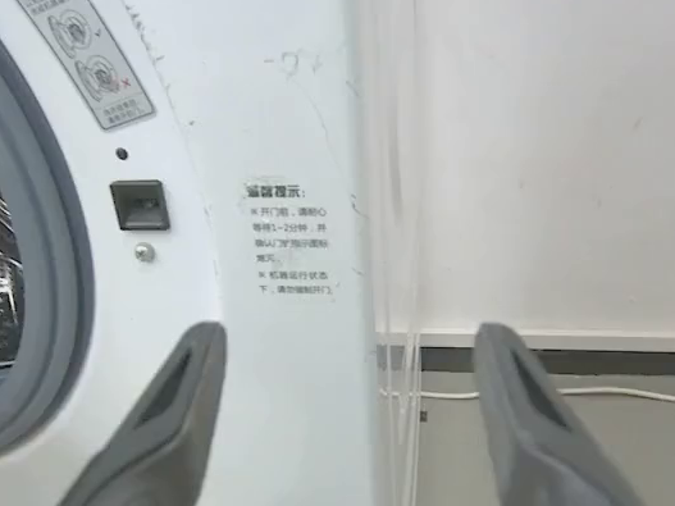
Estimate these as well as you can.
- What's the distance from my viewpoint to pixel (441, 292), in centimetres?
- About 85.4cm from the camera.
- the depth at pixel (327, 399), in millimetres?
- I'd say 272mm.
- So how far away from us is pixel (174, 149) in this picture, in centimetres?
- Pixel (174, 149) sits about 25.4cm away.
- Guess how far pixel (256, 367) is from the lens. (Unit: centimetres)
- I'd say 27.0cm.
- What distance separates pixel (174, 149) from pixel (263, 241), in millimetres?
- roughly 53mm
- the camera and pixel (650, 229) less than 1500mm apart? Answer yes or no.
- Yes.
